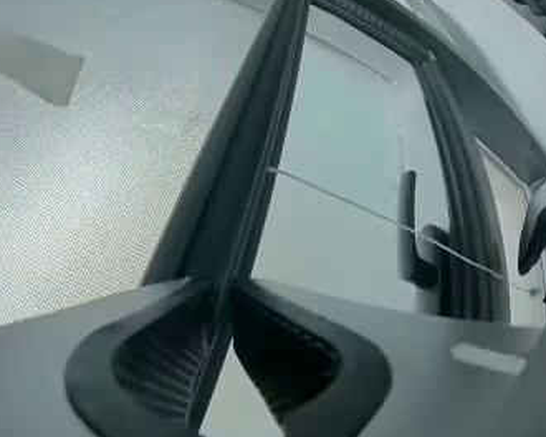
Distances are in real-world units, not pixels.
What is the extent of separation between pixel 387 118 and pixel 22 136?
46.0cm

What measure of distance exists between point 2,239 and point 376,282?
315 millimetres

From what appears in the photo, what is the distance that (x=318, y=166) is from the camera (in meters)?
0.262

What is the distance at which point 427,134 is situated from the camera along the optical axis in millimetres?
338

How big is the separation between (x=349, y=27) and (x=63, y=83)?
444 mm

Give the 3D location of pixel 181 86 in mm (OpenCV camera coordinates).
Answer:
(-90, -131, 214)

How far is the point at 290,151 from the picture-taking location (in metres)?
0.251

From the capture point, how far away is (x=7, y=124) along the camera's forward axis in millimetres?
124

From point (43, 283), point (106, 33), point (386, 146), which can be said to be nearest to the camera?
point (43, 283)

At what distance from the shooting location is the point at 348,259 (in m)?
0.242

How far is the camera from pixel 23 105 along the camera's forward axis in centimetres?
13.3

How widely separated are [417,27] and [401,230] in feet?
1.283

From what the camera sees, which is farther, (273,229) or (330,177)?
(330,177)

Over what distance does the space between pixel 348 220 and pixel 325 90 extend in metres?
0.186

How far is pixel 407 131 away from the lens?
368 mm

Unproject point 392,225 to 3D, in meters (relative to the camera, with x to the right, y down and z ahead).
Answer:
(0.135, 0.012, 0.284)

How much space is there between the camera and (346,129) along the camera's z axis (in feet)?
1.001

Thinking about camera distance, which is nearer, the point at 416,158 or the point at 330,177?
the point at 330,177

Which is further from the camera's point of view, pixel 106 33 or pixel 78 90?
pixel 106 33

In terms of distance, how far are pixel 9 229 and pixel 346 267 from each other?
0.276 m

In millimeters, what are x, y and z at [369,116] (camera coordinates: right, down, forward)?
(146, -140, 342)

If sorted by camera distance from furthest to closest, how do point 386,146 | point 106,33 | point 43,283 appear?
point 386,146
point 106,33
point 43,283

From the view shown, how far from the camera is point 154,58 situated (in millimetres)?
210
